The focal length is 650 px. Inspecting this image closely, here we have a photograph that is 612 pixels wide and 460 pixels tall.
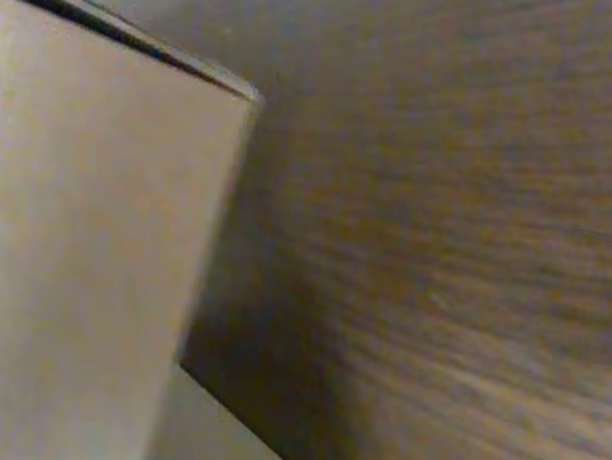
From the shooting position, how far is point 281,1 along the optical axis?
16.1cm

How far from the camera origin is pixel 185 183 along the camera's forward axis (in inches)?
4.01

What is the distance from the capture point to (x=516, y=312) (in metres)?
0.12

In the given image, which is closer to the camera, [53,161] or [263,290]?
[53,161]

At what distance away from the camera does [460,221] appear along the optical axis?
127 mm

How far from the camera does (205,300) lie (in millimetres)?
238

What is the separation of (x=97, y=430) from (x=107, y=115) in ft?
0.16

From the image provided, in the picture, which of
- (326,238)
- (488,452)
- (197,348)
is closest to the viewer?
(488,452)

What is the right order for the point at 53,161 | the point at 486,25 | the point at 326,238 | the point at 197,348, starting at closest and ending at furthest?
the point at 53,161
the point at 486,25
the point at 326,238
the point at 197,348

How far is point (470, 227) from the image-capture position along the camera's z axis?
4.93 inches

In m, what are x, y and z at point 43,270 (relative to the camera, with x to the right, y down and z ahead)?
(-0.037, 0.006, 0.091)

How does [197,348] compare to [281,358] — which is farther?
[197,348]

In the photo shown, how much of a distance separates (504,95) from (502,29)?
0.01m

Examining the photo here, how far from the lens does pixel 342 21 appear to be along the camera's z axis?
0.473 ft

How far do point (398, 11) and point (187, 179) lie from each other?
2.26 inches

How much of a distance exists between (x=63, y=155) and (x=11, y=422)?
40mm

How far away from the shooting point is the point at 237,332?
8.70 inches

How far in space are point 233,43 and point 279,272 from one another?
65mm

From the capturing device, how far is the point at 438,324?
0.14 meters

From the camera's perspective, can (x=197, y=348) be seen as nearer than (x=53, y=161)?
No

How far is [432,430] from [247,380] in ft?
0.30

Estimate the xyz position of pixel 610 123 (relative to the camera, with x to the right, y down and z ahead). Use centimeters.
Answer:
(4.5, -1.6, 9.8)

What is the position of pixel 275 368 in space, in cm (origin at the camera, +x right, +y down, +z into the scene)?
(-1.0, 4.4, 20.3)
